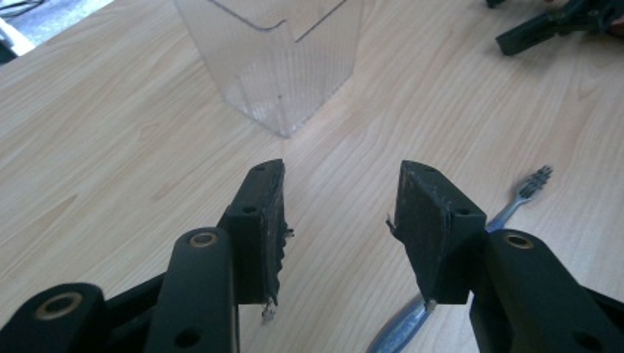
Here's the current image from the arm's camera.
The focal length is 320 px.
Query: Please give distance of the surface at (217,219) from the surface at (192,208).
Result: Looks like 2 centimeters.
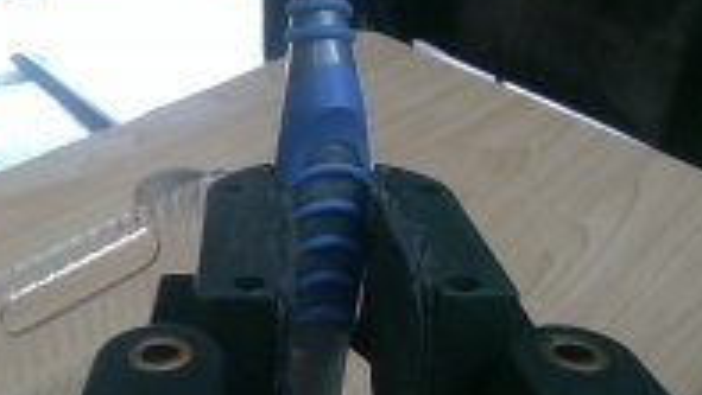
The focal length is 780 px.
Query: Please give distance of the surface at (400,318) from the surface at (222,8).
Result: Looks like 205 centimeters.
